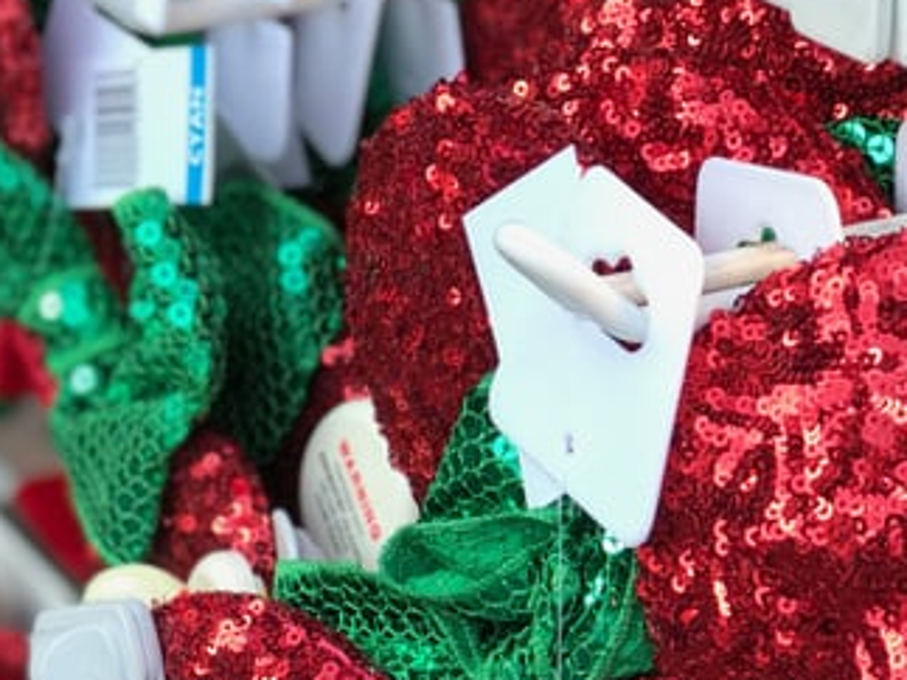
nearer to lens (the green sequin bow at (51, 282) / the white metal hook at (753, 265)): white metal hook
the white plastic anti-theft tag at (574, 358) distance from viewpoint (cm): 63.6
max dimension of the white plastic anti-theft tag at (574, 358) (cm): 6.6
